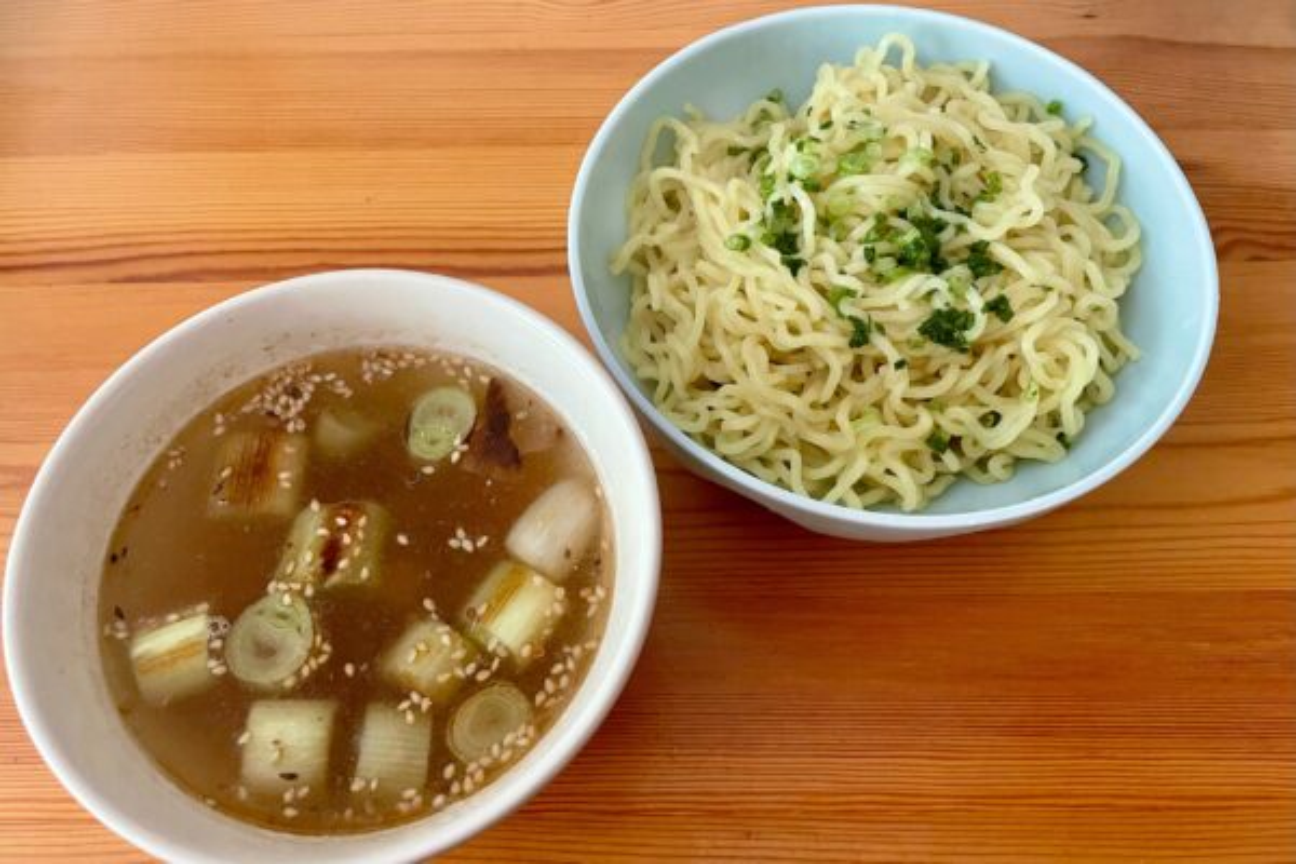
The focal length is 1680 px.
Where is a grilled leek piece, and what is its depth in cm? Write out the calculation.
Pixel: (335, 545)
Edge pixels: (277, 571), (389, 523)
Span in pixels = sqrt((389 - 277)^2 + (571 - 523)^2) = 122 px
Physical span ≈ 3.0 cm
Distance = focal length * physical span / span in pixels = 1680 * 3.0 / 122 = 41.3 cm
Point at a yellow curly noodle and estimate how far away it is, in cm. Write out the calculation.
Pixel: (880, 281)
Edge pixels: (633, 290), (1135, 268)
Span in pixels = sqrt((1135 - 633)^2 + (290 - 268)^2) = 502 px
Physical span ≈ 14.3 cm
Distance = focal length * physical span / span in pixels = 1680 * 14.3 / 502 = 47.9 cm
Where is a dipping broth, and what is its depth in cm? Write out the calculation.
Pixel: (355, 590)
Edge pixels: (130, 729), (575, 448)
Span in pixels = sqrt((575 - 130)^2 + (729 - 448)^2) = 526 px
Physical span ≈ 13.0 cm
Distance = focal length * physical span / span in pixels = 1680 * 13.0 / 526 = 41.5 cm
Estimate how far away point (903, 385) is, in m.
0.471
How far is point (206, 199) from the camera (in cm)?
53.6
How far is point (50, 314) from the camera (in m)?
0.514
